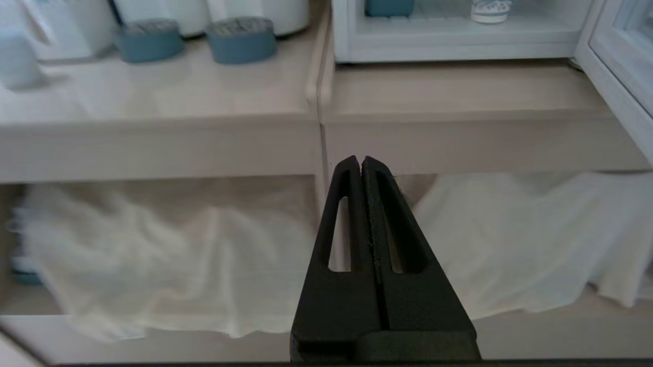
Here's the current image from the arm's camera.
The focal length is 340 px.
[INFO] estimated depth of the point at (131, 95) (centimeters): 52.3
[INFO] the point at (288, 178) depth value (centimeters): 78.9
[INFO] the point at (249, 144) distance from the point at (131, 95) (centimeters): 21.0
[INFO] the point at (111, 355) distance from the point at (86, 283) (centimeters): 24.5
[INFO] far object the point at (86, 283) vs the point at (295, 128): point at (86, 283)
[INFO] 3D dist the point at (166, 20) to the point at (288, 178) (centimeters): 40.4
[INFO] the point at (249, 144) z distance from camera (centimeters): 48.0
